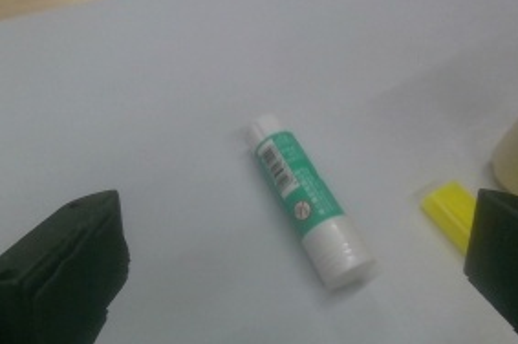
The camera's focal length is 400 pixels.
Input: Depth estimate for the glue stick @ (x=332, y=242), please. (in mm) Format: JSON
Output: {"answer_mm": 180}
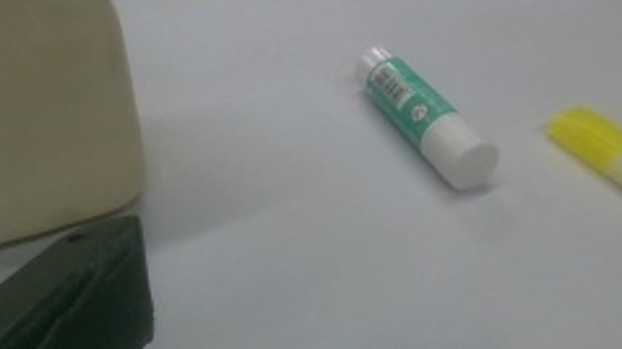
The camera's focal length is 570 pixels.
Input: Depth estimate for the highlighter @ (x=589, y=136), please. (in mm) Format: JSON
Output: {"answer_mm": 272}
